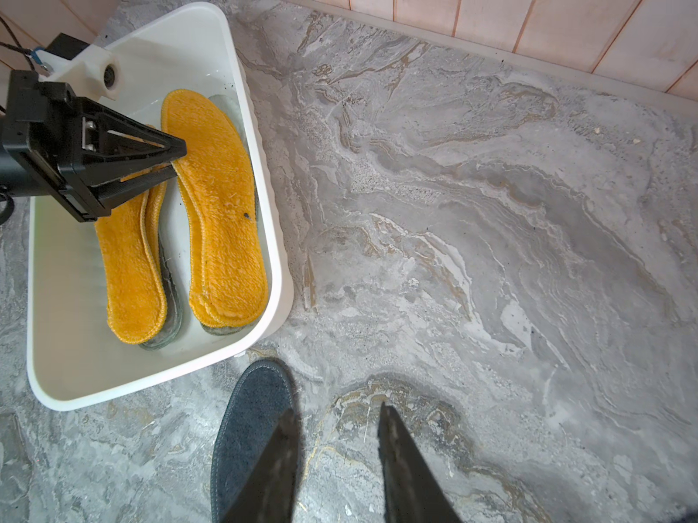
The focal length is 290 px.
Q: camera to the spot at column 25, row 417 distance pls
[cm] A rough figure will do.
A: 32
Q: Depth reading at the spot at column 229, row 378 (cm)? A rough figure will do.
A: 29
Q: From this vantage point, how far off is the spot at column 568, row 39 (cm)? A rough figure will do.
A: 30
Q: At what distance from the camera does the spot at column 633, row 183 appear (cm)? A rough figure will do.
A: 26
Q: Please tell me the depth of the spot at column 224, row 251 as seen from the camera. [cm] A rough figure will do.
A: 27
